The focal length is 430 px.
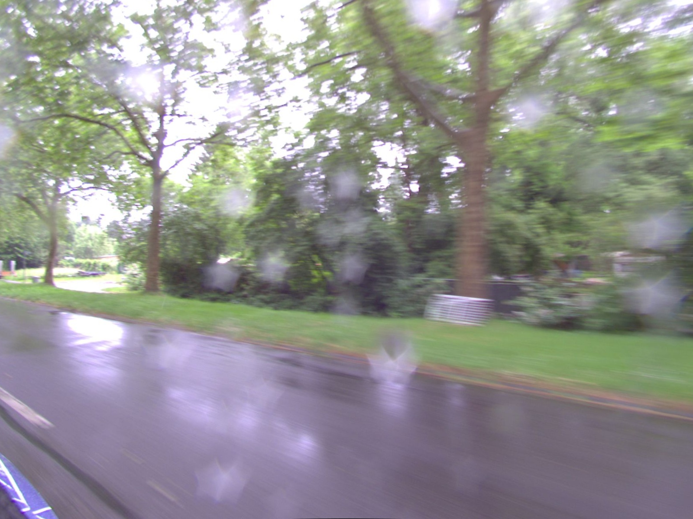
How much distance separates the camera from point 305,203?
814 inches

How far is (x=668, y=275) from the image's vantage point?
1136 centimetres

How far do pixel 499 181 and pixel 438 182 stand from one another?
9.41 m

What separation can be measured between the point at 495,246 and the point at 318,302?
9.48m

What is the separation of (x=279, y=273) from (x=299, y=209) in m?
4.40

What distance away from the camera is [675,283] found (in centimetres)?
1113

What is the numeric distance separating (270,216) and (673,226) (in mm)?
17063

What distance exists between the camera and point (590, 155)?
2562cm

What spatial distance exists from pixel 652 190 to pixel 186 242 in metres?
26.3

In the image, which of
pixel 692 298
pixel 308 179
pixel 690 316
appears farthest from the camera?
pixel 308 179

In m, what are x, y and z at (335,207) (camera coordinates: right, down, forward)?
(-0.53, -2.36, 20.22)

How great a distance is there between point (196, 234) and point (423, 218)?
13047 mm

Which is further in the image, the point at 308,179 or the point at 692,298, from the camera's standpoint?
the point at 308,179

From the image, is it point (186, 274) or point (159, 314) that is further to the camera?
point (186, 274)

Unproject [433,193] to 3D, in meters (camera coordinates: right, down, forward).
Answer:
(4.30, -3.14, 21.26)

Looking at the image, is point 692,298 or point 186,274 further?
point 186,274

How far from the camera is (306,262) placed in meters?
19.5

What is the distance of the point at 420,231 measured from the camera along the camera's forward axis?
19532 mm

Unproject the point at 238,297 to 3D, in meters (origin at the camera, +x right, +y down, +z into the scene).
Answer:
(-6.19, 2.11, 24.70)

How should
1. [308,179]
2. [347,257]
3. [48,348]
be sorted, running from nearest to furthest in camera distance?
[48,348], [347,257], [308,179]

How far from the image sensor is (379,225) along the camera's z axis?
17.3 metres

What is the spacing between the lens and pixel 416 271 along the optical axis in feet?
66.8

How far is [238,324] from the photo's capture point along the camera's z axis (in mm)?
9038
